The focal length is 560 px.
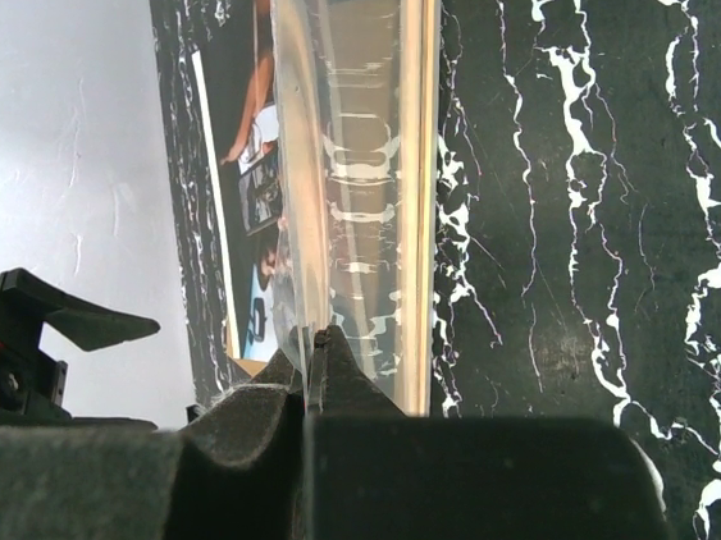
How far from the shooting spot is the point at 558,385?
33.2 cm

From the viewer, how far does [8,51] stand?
2.483 ft

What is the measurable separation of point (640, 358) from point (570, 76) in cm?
15.5

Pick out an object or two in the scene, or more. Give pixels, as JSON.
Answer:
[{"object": "clear sheet", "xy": [356, 150]}]

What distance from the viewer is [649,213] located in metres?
0.28

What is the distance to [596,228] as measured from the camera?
30.2 cm

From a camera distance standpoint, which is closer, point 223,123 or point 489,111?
point 489,111

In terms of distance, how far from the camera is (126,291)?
2.761 feet

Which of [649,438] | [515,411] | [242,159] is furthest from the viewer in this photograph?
[242,159]

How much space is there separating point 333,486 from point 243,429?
4.8 centimetres

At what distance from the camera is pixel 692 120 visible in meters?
0.26

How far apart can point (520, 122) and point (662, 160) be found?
0.290ft

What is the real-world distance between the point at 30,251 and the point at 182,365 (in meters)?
0.28

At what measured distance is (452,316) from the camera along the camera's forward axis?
39.8 centimetres

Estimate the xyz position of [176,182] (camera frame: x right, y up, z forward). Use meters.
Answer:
(-0.285, 0.135, 0.846)

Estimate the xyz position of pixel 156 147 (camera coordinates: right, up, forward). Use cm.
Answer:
(-32.4, 19.4, 87.1)

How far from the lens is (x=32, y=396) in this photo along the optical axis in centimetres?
40.9

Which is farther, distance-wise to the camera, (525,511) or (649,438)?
(649,438)
